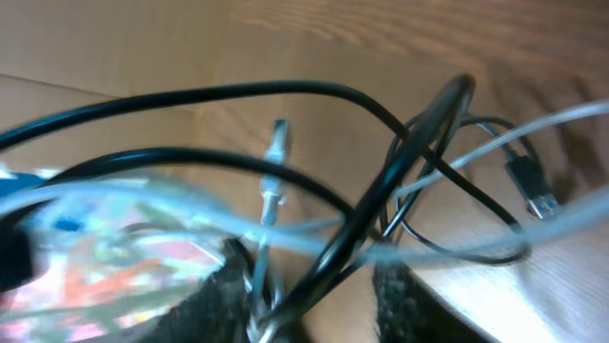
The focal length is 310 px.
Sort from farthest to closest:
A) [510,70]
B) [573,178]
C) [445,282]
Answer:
[445,282] → [510,70] → [573,178]

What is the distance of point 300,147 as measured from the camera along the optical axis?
0.464 m

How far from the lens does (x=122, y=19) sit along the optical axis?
25.79 inches

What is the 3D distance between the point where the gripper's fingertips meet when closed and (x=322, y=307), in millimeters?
332

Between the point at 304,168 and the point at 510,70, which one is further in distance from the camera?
the point at 304,168

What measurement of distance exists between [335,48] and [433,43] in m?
0.149

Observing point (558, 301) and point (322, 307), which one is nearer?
point (558, 301)

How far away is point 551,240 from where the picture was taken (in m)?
0.217

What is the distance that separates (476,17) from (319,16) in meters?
0.243

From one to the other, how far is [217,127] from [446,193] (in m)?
0.571

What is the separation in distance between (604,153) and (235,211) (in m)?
0.538

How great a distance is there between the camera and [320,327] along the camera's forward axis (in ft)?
1.296

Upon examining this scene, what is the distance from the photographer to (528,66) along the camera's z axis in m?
0.238

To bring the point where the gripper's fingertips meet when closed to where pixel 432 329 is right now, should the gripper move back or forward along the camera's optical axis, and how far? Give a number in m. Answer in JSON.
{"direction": "back", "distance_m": 0.041}

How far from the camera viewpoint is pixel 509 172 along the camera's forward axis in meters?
0.238

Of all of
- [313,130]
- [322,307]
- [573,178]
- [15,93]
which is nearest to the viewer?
[573,178]

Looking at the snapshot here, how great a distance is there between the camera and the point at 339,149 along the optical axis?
0.397 metres

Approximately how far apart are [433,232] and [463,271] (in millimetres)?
40

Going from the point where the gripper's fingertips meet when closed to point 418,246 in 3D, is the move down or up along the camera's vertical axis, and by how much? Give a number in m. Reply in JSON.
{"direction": "down", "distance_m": 0.039}

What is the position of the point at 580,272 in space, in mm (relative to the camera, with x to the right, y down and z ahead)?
(186, 68, 204)

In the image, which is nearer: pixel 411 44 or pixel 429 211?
pixel 429 211

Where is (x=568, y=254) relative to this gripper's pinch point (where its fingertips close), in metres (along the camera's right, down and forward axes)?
(0.183, 0.023, 0.115)

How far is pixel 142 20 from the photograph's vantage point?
0.674m

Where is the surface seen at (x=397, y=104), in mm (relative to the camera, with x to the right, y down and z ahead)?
(103, -71, 332)

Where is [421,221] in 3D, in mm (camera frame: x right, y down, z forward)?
(115, 50, 298)

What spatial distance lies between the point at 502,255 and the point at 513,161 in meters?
0.074

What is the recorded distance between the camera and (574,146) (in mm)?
212
